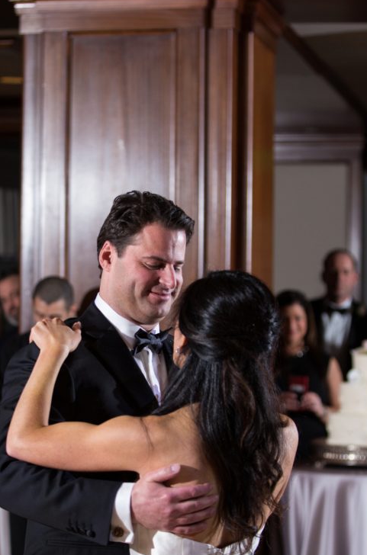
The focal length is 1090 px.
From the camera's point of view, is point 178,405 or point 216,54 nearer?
point 178,405

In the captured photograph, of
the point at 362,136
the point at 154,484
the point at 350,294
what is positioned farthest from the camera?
the point at 362,136

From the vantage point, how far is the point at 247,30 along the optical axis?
191 inches

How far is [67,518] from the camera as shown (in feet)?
6.29

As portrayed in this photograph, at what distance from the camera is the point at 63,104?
4.78 metres

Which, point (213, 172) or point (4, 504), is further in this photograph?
point (213, 172)

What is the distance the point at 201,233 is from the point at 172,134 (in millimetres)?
440

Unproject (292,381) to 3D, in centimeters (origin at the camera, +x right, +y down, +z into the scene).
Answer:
(51, 49, 513)

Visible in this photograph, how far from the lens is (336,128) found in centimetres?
1013

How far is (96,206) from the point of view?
15.6 ft

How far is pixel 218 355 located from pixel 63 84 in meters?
3.12

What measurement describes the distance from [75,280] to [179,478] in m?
2.98

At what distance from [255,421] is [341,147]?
28.1 feet

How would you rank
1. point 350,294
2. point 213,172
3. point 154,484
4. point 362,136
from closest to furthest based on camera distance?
point 154,484 < point 213,172 < point 350,294 < point 362,136

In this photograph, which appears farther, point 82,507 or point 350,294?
point 350,294

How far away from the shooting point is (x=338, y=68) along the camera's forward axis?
8.01 metres

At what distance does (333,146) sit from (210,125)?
5751 mm

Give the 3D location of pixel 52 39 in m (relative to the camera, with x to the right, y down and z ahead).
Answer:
(-0.57, -1.04, 4.77)

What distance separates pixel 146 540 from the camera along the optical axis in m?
1.96

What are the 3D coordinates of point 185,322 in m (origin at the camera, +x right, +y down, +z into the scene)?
(0.00, 0.08, 1.88)

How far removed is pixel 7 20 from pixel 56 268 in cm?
139

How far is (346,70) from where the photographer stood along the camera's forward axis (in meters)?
8.08

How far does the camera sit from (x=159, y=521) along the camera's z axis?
185 centimetres
